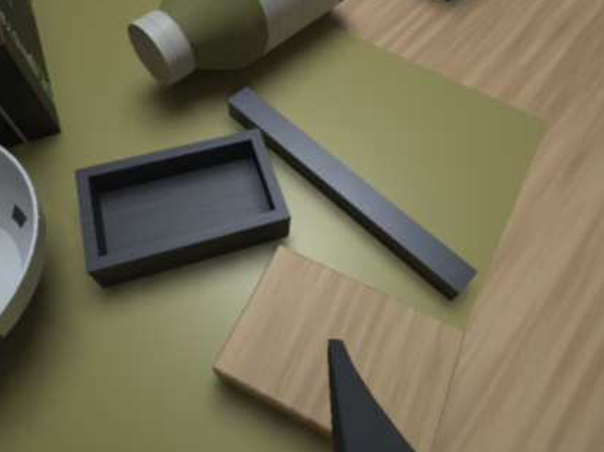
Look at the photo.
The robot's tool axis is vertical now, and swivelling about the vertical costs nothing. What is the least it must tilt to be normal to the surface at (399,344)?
0 degrees

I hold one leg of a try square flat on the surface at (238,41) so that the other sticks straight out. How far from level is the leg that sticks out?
9 degrees

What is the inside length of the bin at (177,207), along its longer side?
6.7 centimeters

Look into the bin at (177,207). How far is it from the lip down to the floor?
1.4 centimeters

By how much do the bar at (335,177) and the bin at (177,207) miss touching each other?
0.5 centimeters

